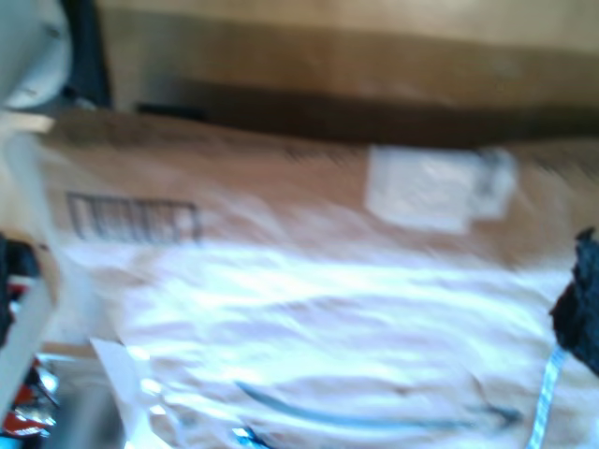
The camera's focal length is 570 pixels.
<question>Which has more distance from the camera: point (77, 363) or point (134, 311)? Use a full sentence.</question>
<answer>Comparing point (134, 311) with point (77, 363), the object at greater depth is point (77, 363).</answer>
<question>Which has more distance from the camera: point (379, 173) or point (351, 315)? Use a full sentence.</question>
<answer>Comparing point (351, 315) with point (379, 173), the object at greater depth is point (351, 315).</answer>
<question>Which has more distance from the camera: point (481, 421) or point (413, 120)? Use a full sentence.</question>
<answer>Comparing point (413, 120) with point (481, 421), the object at greater depth is point (481, 421).</answer>
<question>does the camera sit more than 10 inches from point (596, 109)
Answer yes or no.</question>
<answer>Yes</answer>
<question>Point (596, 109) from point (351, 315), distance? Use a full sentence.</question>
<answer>As the crow flies, point (596, 109) to point (351, 315) is 8.6 inches.</answer>
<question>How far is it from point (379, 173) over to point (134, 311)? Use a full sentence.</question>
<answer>Point (379, 173) and point (134, 311) sit about 9.3 inches from each other.</answer>
